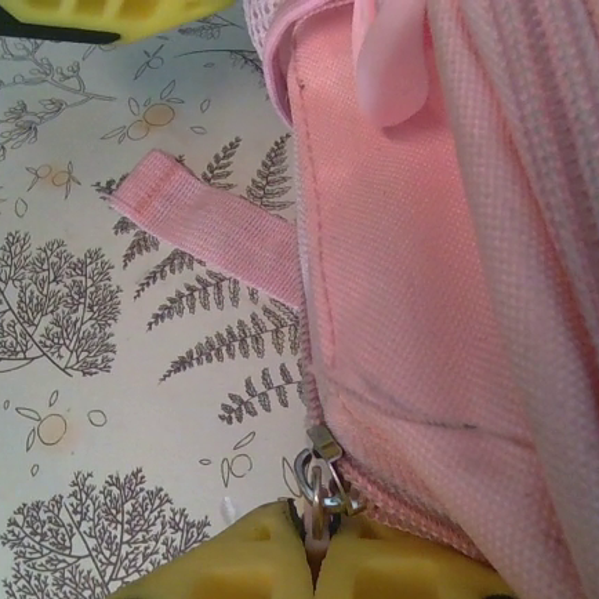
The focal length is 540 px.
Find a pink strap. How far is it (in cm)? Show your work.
Position in the image: (242, 240)
Opposite edges: (202, 259), (237, 197)
Apparent size = √((237 − 202)² + (259 − 197)²) = 71 px
Real size ≈ 2.4 cm
Distance from the camera = focal length × real size ÷ apparent size = 540 × 2.4 ÷ 71 = 18.3 cm
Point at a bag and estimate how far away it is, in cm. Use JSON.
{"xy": [515, 242], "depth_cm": 7.3}
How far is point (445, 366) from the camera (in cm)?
8.2
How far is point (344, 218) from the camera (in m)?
0.100
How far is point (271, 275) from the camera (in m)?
0.164
